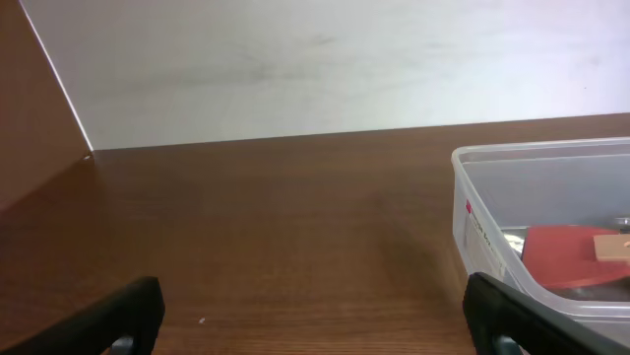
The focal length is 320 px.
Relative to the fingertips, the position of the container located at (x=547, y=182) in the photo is higher.
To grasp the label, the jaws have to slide right.
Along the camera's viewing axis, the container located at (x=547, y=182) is 31.4 centimetres out.
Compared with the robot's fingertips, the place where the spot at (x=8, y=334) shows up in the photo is lower.
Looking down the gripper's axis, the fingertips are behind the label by 12.3 centimetres.
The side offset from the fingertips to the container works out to 23.0 centimetres right.
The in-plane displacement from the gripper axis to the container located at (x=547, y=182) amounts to 23.0 centimetres right and 7.0 centimetres down.
